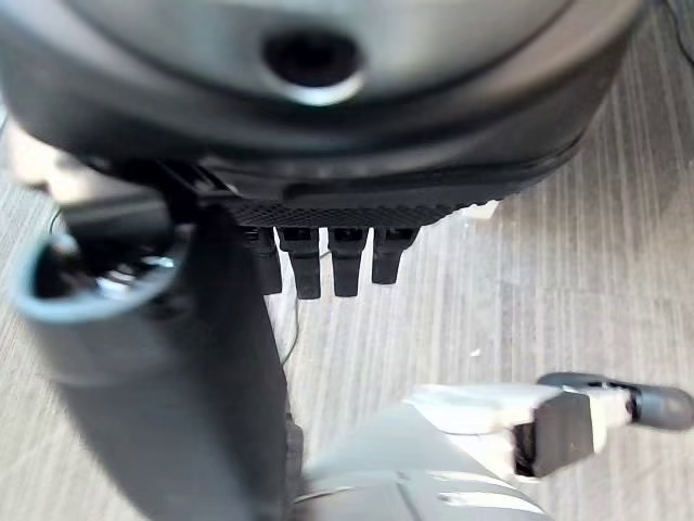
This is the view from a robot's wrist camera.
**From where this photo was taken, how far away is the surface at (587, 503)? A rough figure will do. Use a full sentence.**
Along the camera's viewing axis, the surface at (587, 503) is 51 cm out.

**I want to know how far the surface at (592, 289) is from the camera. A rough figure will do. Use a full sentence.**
The surface at (592, 289) appears at a camera distance of 57 cm.

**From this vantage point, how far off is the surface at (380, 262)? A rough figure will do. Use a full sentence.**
Looking through the camera, the surface at (380, 262) is about 16 cm away.

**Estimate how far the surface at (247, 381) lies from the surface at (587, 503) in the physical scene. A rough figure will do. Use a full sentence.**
In the real scene, the surface at (587, 503) and the surface at (247, 381) are separated by 69 cm, point to point.

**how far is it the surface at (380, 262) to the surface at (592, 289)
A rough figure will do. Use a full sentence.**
Measured point to point, the surface at (380, 262) and the surface at (592, 289) are 59 cm apart.

